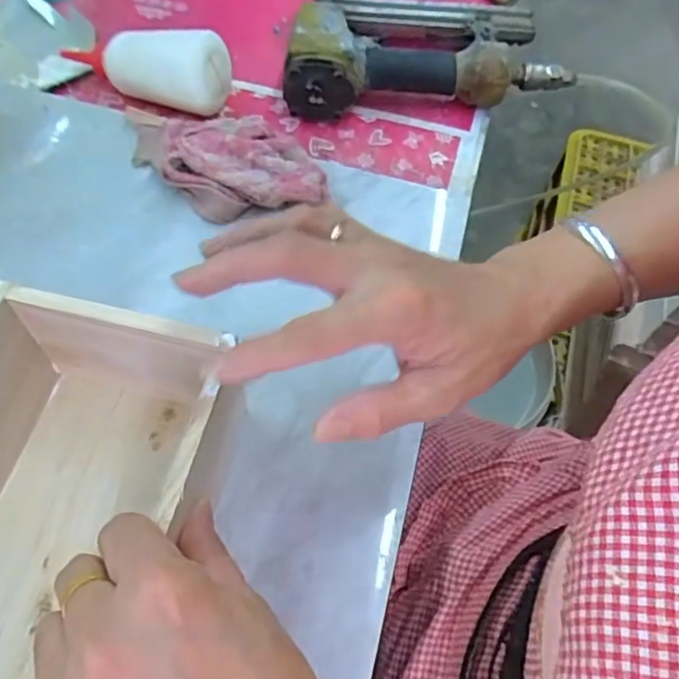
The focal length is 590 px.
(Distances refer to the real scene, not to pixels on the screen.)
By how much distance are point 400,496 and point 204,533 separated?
0.404 feet

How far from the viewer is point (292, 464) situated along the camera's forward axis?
0.35 meters

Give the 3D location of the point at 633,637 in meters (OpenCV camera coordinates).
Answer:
(0.077, 0.078, 0.157)

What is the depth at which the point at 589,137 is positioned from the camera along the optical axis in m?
1.11

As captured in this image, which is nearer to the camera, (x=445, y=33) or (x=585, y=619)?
(x=585, y=619)

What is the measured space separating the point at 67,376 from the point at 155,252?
11.1cm

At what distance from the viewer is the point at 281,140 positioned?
1.521ft

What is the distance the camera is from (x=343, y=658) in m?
0.30

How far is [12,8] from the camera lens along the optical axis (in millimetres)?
581

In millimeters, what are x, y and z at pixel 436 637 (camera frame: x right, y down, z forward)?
(56, 170, 342)

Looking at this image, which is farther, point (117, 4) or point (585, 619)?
point (117, 4)

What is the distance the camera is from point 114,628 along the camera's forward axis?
193mm

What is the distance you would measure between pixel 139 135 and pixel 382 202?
20.3 cm

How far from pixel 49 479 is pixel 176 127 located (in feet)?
0.96

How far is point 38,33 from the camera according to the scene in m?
0.57

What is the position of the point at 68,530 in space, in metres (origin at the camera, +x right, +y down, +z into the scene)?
(-0.148, 0.104, 0.325)

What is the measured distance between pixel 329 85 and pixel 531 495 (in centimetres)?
35.1

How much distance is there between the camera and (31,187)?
0.45 meters

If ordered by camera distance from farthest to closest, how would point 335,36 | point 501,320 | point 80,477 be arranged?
point 335,36 > point 80,477 > point 501,320

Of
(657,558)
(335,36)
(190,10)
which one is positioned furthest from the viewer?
(190,10)

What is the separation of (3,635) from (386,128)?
458 mm

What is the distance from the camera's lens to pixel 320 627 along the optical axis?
0.31 m

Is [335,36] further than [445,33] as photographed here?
No
